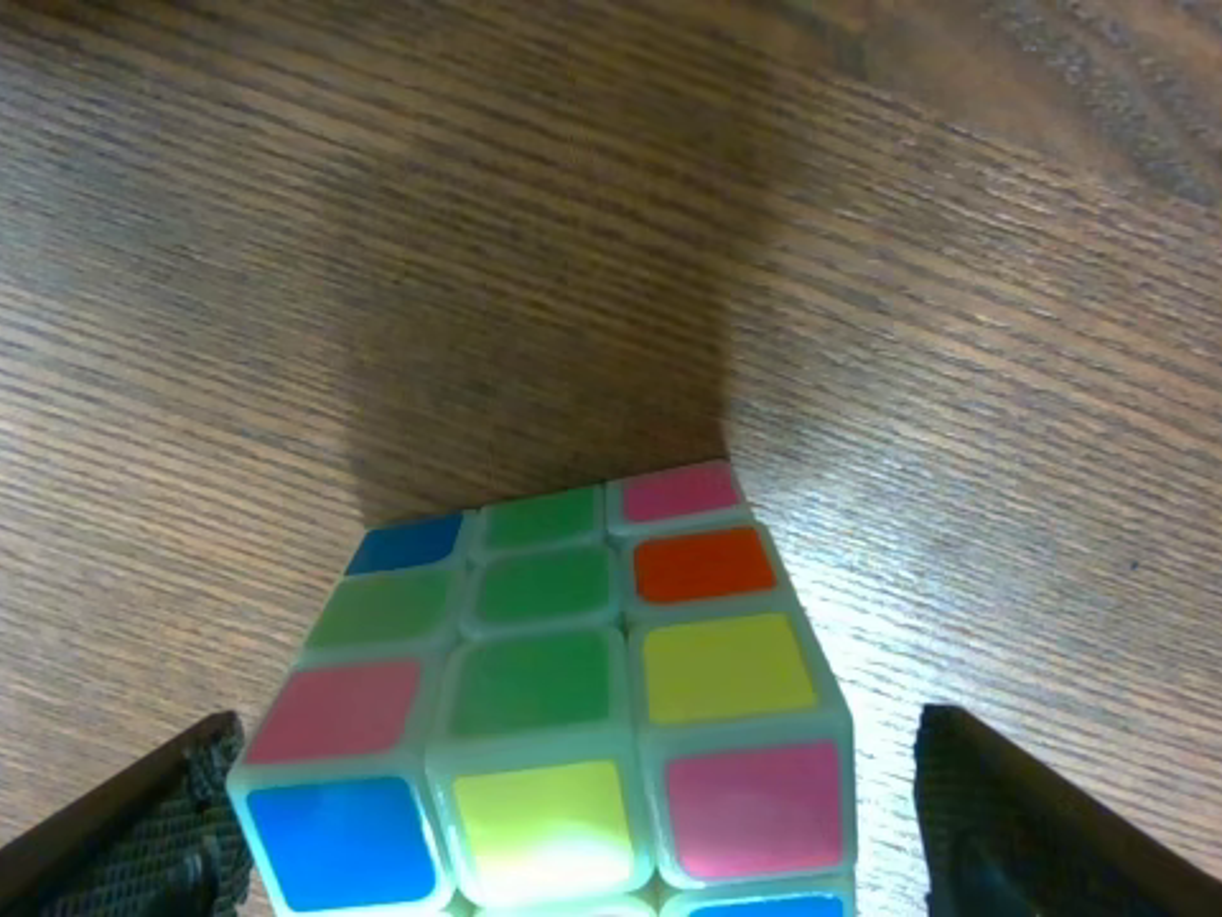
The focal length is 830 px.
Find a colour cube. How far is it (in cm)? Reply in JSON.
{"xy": [553, 729], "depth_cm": 7.2}
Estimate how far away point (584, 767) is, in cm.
7.1
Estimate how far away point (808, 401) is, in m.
0.118
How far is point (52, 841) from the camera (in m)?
0.065
